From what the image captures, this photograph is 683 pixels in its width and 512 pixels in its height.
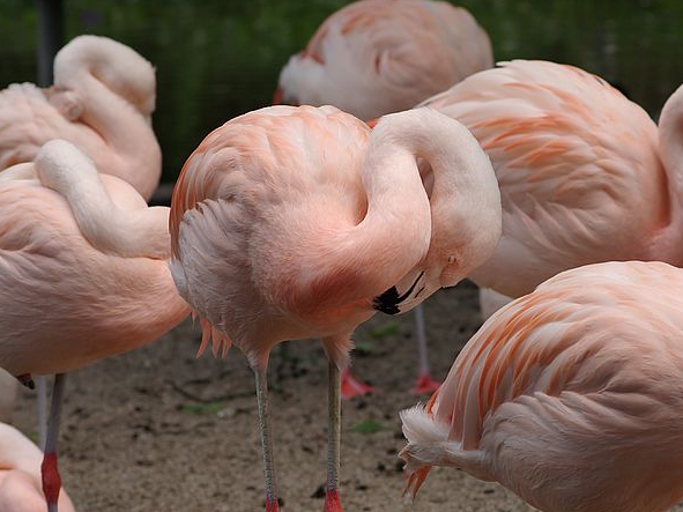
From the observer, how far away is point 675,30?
28.8m

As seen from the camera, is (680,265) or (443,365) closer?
(680,265)

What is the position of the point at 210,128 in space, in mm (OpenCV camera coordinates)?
(-835, -813, 18955)

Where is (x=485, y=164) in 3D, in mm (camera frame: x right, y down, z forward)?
(281, -178, 5752)

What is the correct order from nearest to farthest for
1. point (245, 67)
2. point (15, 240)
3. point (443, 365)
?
point (15, 240) < point (443, 365) < point (245, 67)

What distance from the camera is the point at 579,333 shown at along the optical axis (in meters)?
5.76

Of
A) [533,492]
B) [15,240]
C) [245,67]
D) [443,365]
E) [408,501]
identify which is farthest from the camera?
[245,67]

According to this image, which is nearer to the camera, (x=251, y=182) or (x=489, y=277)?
(x=251, y=182)

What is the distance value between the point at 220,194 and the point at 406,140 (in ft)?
2.23

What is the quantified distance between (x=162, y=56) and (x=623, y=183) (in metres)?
18.2

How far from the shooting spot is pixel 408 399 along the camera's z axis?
10921 millimetres

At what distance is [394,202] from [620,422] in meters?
0.59

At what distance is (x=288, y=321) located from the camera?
6.29m

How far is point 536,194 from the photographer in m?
8.16

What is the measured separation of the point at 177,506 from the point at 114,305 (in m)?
1.98

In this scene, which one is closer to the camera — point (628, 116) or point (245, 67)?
point (628, 116)

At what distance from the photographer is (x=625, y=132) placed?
27.0 feet

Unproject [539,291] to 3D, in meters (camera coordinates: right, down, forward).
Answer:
(0.41, 0.08, 6.19)

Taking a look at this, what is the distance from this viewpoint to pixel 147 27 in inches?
1187

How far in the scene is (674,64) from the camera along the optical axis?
24.1 meters

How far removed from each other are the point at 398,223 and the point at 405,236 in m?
0.03

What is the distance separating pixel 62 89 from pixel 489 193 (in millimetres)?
4297

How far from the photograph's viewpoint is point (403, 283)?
5745mm
